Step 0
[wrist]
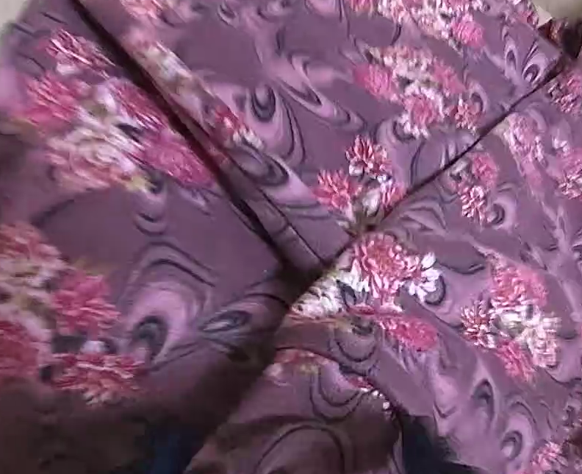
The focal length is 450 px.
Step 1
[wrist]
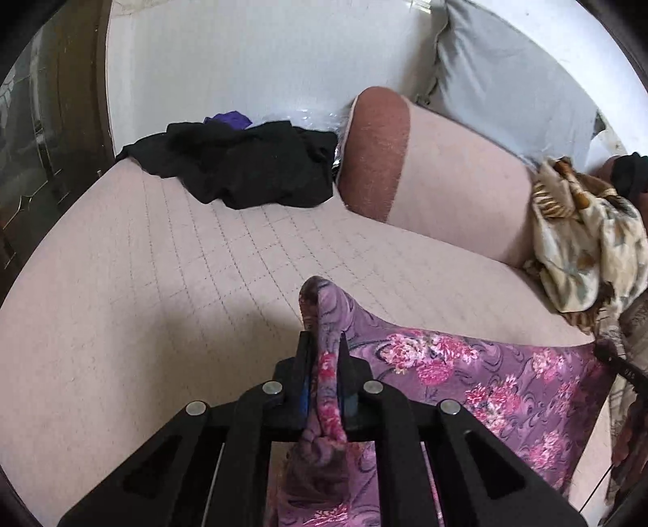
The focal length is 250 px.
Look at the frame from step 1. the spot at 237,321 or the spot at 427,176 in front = spot at 237,321
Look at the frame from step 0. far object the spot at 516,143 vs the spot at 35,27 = spot at 516,143
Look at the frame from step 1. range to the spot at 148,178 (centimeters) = 36.8
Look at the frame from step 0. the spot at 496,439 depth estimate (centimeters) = 14.3
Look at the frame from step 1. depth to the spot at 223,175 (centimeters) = 33.1
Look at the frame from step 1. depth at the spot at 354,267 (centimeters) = 34.3
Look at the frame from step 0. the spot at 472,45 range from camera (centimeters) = 24.0
